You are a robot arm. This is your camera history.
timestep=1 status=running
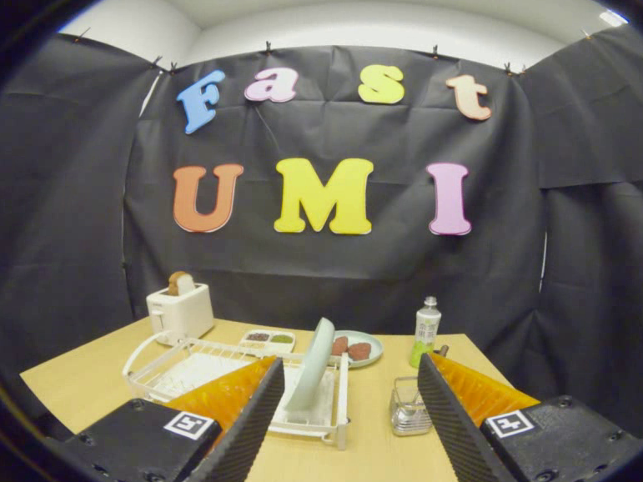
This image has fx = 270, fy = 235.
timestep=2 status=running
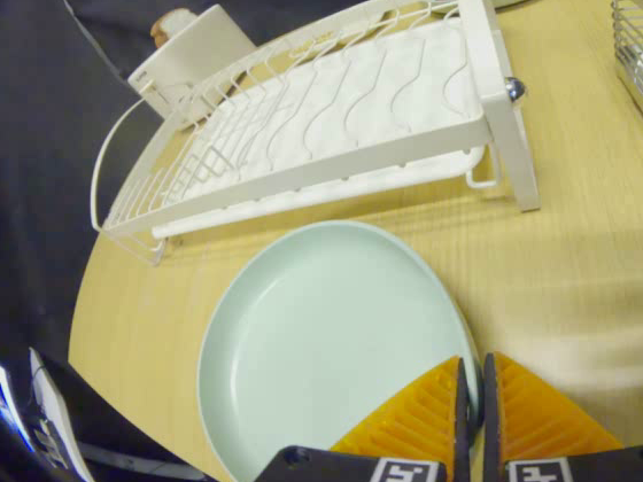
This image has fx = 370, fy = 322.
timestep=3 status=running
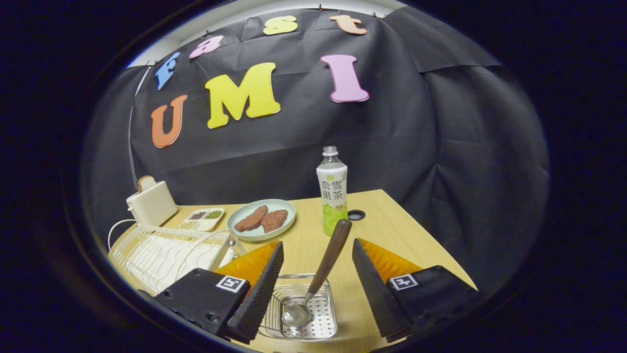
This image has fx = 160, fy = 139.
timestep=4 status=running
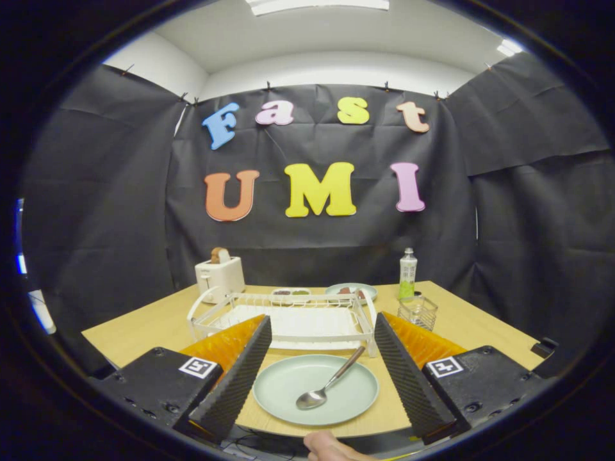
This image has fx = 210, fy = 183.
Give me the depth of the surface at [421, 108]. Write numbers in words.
Eighty-nine centimetres.

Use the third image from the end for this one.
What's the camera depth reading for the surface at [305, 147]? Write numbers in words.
Thirty-five centimetres.

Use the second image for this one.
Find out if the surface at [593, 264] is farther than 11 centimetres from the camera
Yes.

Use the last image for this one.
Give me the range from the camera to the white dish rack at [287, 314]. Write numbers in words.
Fifty-seven centimetres.

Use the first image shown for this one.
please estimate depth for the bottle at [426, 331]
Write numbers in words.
Fifty-six centimetres.

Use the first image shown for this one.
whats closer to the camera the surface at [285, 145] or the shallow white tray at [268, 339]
The shallow white tray at [268, 339].

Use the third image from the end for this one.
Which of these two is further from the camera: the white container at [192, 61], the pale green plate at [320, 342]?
The white container.

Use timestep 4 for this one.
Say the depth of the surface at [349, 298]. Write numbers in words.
Fifty-nine centimetres.

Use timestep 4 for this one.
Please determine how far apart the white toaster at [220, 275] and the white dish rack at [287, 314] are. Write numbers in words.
Twenty-eight centimetres.

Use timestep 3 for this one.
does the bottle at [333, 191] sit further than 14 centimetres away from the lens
Yes.

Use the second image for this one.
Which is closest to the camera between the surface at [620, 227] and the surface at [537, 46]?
The surface at [620, 227].

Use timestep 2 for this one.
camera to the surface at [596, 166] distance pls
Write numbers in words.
Seventeen centimetres.

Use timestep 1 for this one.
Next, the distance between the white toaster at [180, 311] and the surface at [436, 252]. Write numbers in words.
Eighty-five centimetres.

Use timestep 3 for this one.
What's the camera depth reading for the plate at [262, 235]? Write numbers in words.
Thirty-three centimetres.

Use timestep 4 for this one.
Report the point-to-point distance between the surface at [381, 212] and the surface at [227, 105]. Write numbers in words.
One hundred twenty-two centimetres.

